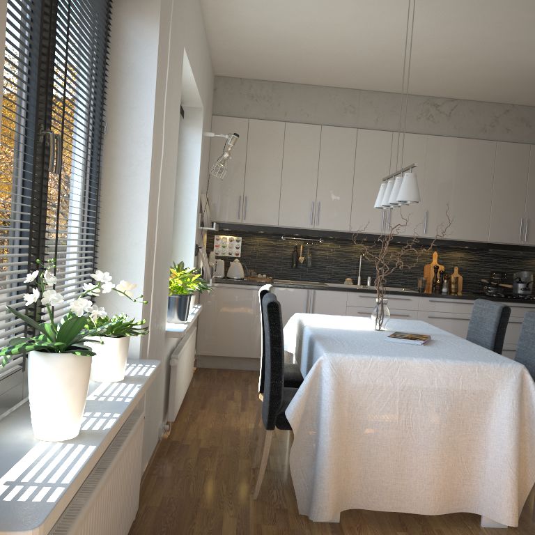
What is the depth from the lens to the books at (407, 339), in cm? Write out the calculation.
Opposite edges: (388, 335), (429, 340)
Real span across the view ≈ 22.2 cm
Span in pixels = √((429 - 388)² + (340 - 335)²) = 41 px
Focal length ≈ 620 px
Distance = focal length × real span / span in pixels = 620 × 22.2 / 41 = 335.7 cm
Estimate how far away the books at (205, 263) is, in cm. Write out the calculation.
Opposite edges: (200, 244), (209, 281)
Real span across the view ≈ 32.8 cm
Span in pixels = √((209 - 200)² + (281 - 244)²) = 38 px
Distance = focal length × real span / span in pixels = 620 × 32.8 / 38 = 535.2 cm
